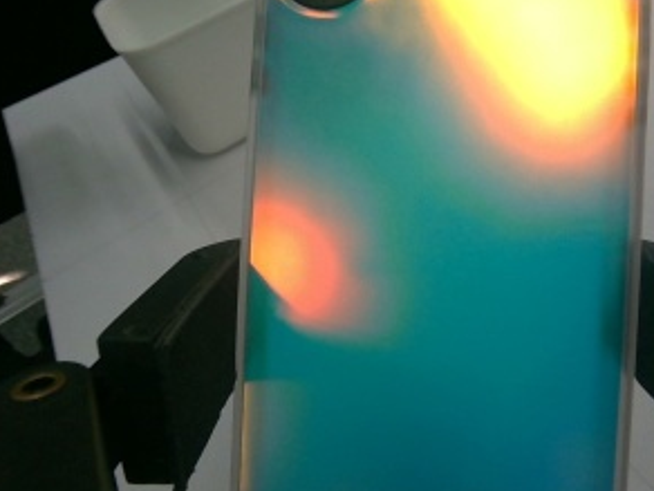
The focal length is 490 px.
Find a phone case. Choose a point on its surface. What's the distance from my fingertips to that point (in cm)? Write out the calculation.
Where the fingertips would meet: at (425, 272), depth ≈ 11.2 cm
Phone case: at (442, 238), depth ≈ 7.6 cm
Ahead = object depth − fingertip depth = 7.6 − 11.2 = -3.6 cm
Right of the fingertips ≈ 0.0 cm
Down from the fingertips ≈ -0.7 cm
Total distance = √(ahead² + right² + down²) = √((-3.6)² + 0.0² + (-0.7)²) = 3.7 cm
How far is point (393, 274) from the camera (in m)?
0.077
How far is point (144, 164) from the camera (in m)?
0.368
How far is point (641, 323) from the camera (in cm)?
8.1
